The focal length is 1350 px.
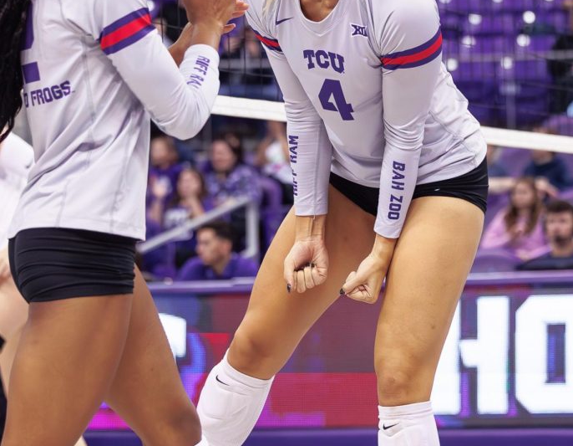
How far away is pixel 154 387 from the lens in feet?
10.4

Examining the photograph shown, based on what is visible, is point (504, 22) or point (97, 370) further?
point (504, 22)

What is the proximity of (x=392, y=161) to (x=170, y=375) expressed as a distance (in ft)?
2.91

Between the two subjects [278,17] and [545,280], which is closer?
[278,17]

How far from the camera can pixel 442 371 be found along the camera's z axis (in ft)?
26.2

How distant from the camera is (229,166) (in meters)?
11.1

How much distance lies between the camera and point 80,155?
300 centimetres

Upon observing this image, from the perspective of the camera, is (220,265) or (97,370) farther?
(220,265)

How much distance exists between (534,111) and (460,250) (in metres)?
7.14

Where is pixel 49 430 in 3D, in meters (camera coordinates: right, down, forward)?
(-0.51, 0.45, 2.92)

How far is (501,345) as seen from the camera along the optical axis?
7921mm

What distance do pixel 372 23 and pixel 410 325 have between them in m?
0.81

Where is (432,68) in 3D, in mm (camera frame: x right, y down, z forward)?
(388, -412, 3605)

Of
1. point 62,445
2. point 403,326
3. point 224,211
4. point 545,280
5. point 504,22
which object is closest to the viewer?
point 62,445

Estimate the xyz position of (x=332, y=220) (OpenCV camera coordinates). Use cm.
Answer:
(13, -1, 401)

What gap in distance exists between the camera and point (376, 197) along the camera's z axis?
3.96m

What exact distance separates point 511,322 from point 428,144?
14.0 ft

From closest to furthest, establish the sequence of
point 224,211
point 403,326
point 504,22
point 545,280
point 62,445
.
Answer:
point 62,445 < point 403,326 < point 545,280 < point 224,211 < point 504,22

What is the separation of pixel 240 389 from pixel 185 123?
118 centimetres

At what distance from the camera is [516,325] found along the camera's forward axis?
25.9 ft

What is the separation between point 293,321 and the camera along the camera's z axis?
394 centimetres

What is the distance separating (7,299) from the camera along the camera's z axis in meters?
5.40

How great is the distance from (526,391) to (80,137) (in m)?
5.40
